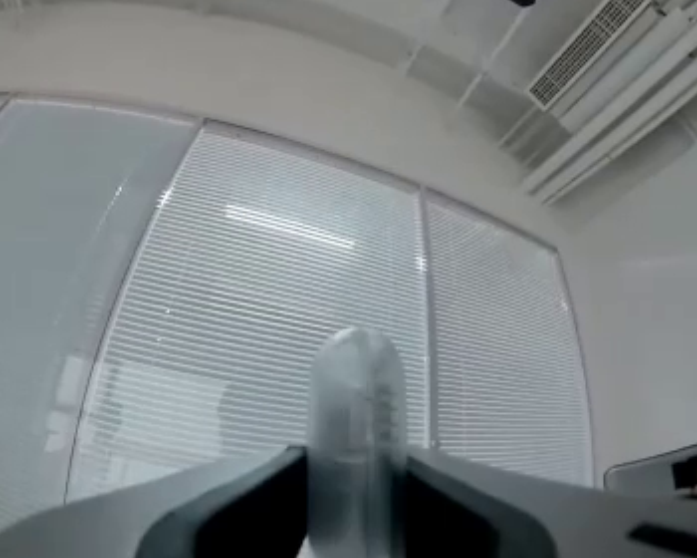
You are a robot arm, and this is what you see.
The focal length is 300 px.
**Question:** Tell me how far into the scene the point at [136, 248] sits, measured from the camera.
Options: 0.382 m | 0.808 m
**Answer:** 0.808 m

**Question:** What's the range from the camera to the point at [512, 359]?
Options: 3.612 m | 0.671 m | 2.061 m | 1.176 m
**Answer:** 1.176 m

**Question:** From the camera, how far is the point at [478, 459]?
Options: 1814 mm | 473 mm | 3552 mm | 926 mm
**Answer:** 926 mm

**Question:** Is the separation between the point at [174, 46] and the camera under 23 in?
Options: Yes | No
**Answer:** No

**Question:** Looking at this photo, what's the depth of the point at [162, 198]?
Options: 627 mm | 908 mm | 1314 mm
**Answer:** 908 mm

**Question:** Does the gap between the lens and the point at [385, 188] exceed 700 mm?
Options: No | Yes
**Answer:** Yes

